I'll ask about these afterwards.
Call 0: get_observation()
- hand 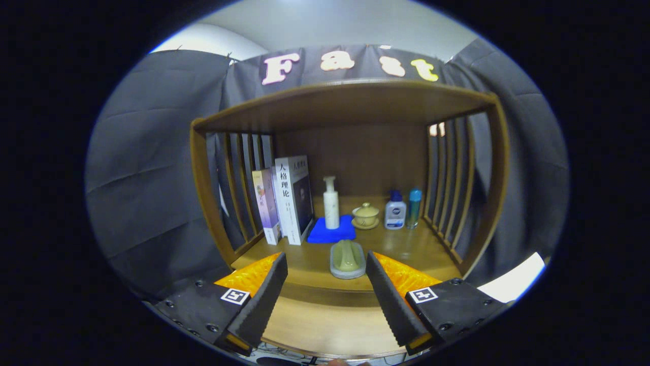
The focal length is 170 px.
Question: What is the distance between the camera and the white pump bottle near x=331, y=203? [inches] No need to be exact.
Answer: 20 inches

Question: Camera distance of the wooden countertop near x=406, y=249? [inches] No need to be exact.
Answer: 14 inches

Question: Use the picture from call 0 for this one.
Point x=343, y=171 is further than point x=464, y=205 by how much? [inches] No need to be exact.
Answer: 12 inches

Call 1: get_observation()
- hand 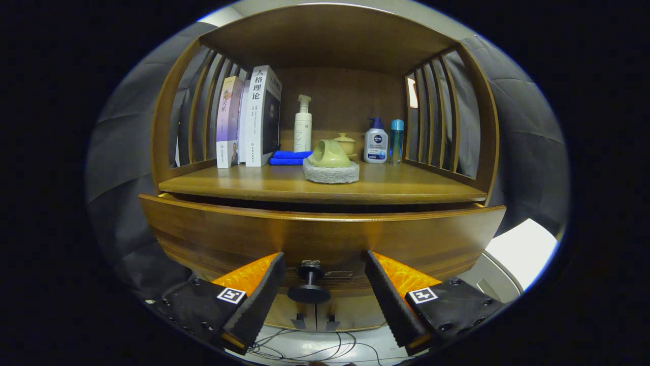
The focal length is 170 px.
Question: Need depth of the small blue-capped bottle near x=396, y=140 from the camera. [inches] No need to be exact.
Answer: 16 inches

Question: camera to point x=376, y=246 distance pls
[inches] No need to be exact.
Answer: 5 inches

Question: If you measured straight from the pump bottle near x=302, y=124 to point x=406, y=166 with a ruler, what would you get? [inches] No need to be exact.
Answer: 12 inches

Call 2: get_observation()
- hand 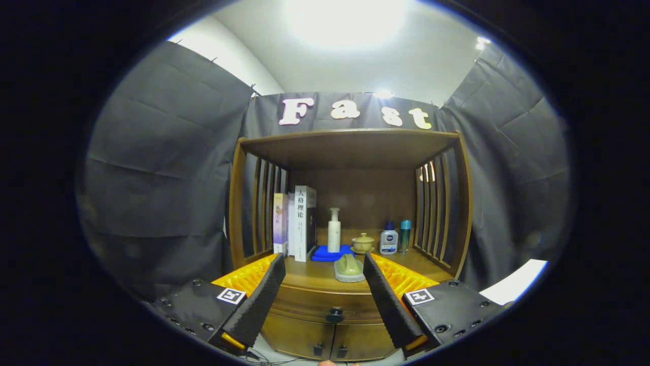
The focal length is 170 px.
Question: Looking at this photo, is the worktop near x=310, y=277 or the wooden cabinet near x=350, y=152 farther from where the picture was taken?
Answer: The wooden cabinet

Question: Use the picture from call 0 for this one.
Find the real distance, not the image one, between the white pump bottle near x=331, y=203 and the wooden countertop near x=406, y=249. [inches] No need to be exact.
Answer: 10 inches

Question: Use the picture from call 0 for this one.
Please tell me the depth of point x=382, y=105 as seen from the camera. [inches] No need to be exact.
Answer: 10 inches

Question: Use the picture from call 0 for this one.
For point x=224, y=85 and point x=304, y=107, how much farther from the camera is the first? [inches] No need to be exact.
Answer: 21 inches

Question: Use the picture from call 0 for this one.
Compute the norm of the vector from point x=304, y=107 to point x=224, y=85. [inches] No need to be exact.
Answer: 45 inches

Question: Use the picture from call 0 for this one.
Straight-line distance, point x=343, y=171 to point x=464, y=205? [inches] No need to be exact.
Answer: 16 inches

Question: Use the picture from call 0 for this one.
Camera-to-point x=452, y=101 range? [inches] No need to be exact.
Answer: 7 inches

